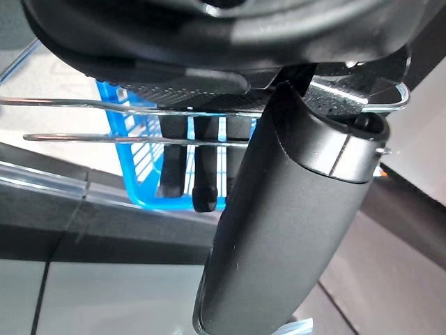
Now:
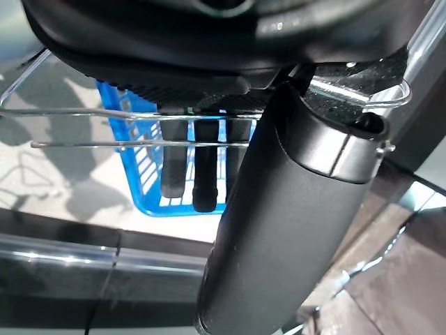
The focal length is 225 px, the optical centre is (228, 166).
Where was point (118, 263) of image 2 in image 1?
[88, 196]
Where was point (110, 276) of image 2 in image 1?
[78, 208]
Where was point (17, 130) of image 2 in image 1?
out of view
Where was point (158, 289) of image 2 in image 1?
[126, 226]
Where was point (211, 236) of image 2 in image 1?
hidden
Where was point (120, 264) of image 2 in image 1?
[90, 197]
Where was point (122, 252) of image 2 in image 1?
[92, 187]
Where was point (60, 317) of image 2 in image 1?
[19, 247]
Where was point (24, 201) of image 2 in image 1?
out of view
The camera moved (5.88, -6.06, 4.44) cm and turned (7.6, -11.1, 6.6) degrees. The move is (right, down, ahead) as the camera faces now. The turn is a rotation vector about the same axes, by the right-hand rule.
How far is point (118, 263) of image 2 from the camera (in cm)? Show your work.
In image 1: (88, 196)
Lens distortion: small
With the camera's turn undone = (88, 196) rotated by (-7.6, 11.1, -6.6) degrees = (145, 236)
Disparity in x = 145 - 118 = 27 px
Pixels from centre = 145 - 228 = -83 px
Depth = (focal length · move right - pixels from centre · move ahead) / disparity = (225 · 5.88 - (-83) · 4.44) / 27 = (1323 - (-368.52)) / 27 = 1691.52 / 27 = 62.6 cm
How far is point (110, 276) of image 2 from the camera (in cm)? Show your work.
In image 1: (78, 208)
Lens distortion: small
With the camera's turn undone = (78, 208) rotated by (-7.6, 11.1, -6.6) degrees = (137, 248)
Disparity in y = 248 - 276 = -28 px
Pixels from centre = 248 - 166 = 82 px
Depth = (focal length · move down - pixels from centre · move ahead) / disparity = (225 · (-6.06) - 82 · 4.44) / (-28) = (-1363.5 - 364.08) / (-28) = -1727.58 / (-28) = 61.7 cm
